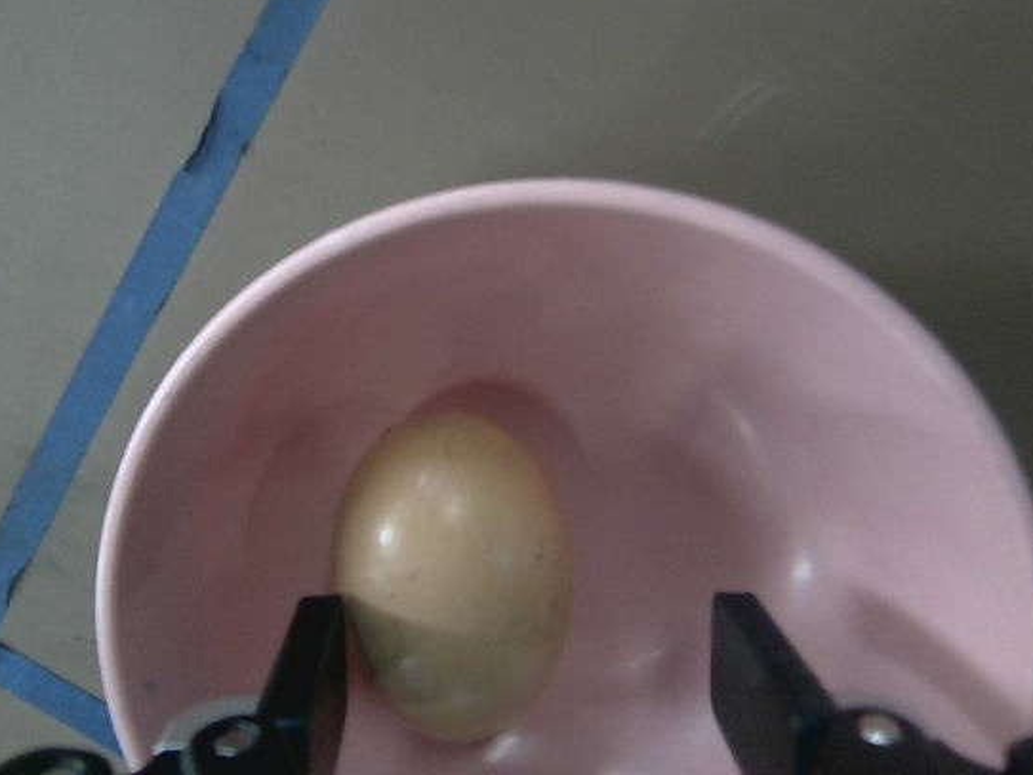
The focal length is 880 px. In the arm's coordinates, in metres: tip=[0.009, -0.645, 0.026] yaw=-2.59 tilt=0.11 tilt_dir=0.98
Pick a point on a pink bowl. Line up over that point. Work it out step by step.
Pink bowl: at (742, 421)
Spot straight below the gripper: (525, 637)
Error right in the image ~ 0.038 m
Error up in the image ~ 0.039 m
Image right, in the arm's axes = (cos(yaw), sin(yaw)) = (cos(-2.59), sin(-2.59)) = (-0.852, -0.524)
Image up, in the arm's axes = (-sin(yaw), cos(yaw)) = (0.524, -0.852)
Move = error right * image right + error up * image up = 0.038 * (-0.852, -0.524) + 0.039 * (0.524, -0.852) = (-0.012, -0.053) m
Goal = tip + move = (0.009, -0.645) + (-0.012, -0.053) = (-0.003, -0.698) m
Distance to move = sqrt((-0.012)**2 + (-0.053)**2) = 0.054 m
Lined up to begin with (within 0.02 m)? 0.054 >= 0.02, so no
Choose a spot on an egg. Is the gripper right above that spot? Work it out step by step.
Egg: at (448, 545)
Spot straight below the gripper: (525, 637)
Error right in the image ~ -0.013 m
Error up in the image ~ 0.023 m
Image right, in the arm's axes = (cos(yaw), sin(yaw)) = (cos(-2.59), sin(-2.59)) = (-0.852, -0.524)
Image up, in the arm's axes = (-sin(yaw), cos(yaw)) = (0.524, -0.852)
Move = error right * image right + error up * image up = -0.013 * (-0.852, -0.524) + 0.023 * (0.524, -0.852) = (0.023, -0.013) m
Goal = tip + move = (0.009, -0.645) + (0.023, -0.013) = (0.032, -0.658) m
Distance to move = sqrt(0.023**2 + (-0.013)**2) = 0.026 m
Lined up (within 0.02 m)? 0.026 >= 0.02, so no
